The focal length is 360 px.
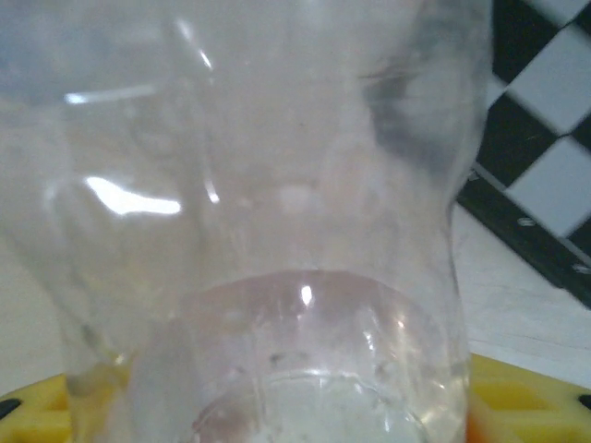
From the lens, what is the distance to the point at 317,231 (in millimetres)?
304

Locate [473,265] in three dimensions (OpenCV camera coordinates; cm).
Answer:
(12.8, 3.0, 25.3)

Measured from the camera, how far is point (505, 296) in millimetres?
251

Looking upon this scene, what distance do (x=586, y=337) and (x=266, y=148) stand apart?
0.270m

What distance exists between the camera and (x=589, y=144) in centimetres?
19.4

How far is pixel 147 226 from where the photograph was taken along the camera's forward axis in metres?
0.331

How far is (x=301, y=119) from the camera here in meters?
0.305

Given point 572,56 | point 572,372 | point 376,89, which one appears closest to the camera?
point 572,56

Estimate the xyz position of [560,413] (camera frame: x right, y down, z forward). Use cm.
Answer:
(4.3, 3.1, 5.8)

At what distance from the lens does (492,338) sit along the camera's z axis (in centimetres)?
25.7

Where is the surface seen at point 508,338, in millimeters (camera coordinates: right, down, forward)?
(154, 82, 254)

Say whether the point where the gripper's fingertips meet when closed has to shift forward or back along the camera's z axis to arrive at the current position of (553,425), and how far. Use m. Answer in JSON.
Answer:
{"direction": "back", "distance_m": 0.038}

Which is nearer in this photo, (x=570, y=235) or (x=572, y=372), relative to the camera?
(x=570, y=235)

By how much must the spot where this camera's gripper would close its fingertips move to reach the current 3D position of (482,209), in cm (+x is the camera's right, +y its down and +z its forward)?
(11.1, -4.3, 11.9)

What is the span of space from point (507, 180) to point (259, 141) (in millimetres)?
187

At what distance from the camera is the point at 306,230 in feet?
1.001

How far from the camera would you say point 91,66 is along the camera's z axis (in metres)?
0.318

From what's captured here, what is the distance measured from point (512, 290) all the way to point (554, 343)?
0.153 ft

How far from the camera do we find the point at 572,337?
0.245m

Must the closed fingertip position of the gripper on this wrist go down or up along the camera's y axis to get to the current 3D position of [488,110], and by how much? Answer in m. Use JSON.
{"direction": "up", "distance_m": 0.098}

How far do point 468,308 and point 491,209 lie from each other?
84 millimetres

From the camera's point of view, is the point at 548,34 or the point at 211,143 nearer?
the point at 548,34

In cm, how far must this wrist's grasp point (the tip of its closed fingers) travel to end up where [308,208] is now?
21.9

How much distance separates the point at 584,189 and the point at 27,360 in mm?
438

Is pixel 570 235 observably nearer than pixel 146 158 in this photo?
Yes

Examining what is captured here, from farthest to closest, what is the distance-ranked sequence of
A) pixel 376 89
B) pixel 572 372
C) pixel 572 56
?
pixel 376 89 > pixel 572 372 > pixel 572 56

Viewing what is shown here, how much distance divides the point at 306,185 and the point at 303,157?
0.024 metres
